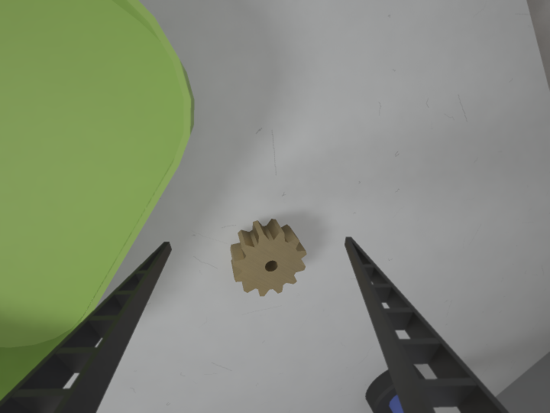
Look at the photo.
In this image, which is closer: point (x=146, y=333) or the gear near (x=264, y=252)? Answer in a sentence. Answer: Of point (x=146, y=333) and the gear near (x=264, y=252), the one in front from the camera's view is the gear near (x=264, y=252).
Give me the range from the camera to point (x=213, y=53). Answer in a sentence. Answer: The image puts point (x=213, y=53) at a depth of 13.7 cm.
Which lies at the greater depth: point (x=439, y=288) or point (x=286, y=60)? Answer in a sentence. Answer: Between point (x=439, y=288) and point (x=286, y=60), the object deeper in the scene is point (x=439, y=288).
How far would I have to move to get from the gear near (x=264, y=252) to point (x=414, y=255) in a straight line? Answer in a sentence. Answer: The actual distance between the gear near (x=264, y=252) and point (x=414, y=255) is close to 17.8 cm.
